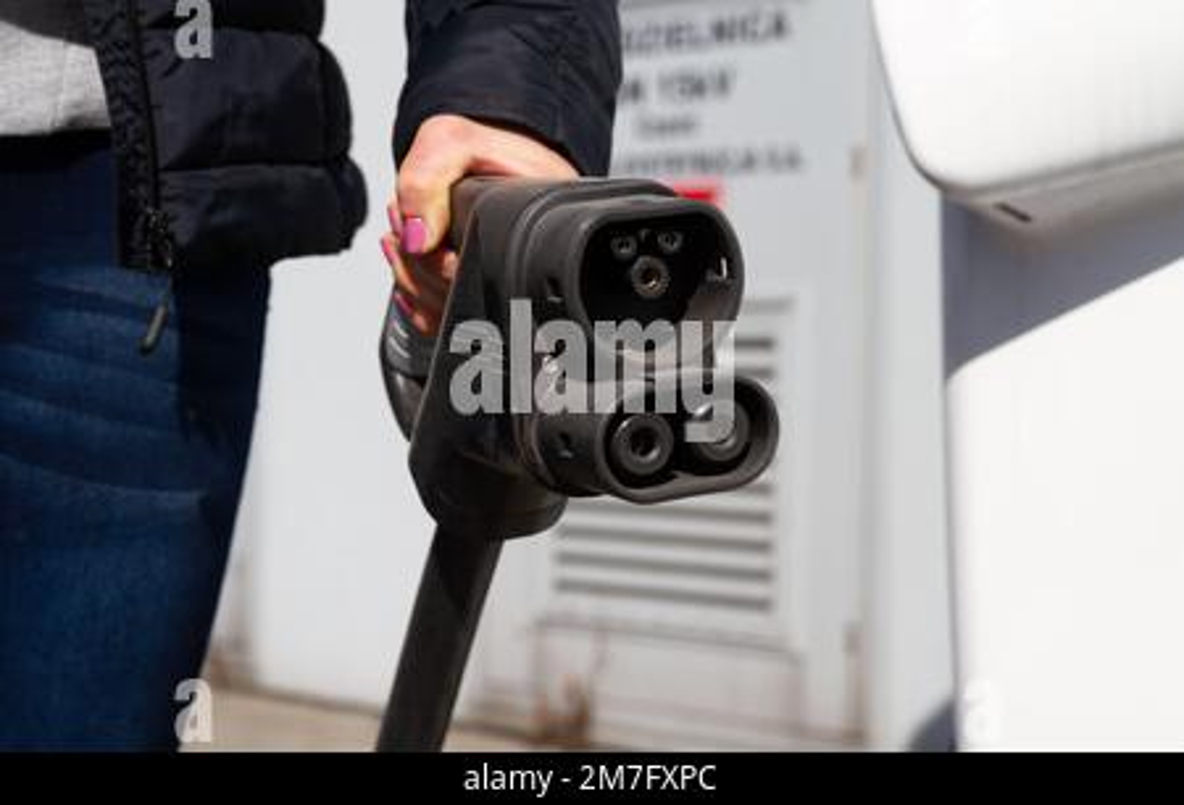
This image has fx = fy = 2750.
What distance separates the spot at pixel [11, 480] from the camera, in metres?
1.291
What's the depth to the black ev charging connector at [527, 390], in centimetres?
110.5
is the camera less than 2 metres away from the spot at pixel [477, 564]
Yes
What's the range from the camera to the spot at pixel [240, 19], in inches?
51.3
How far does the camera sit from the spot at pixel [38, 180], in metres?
1.271
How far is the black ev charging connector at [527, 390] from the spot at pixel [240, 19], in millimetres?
299
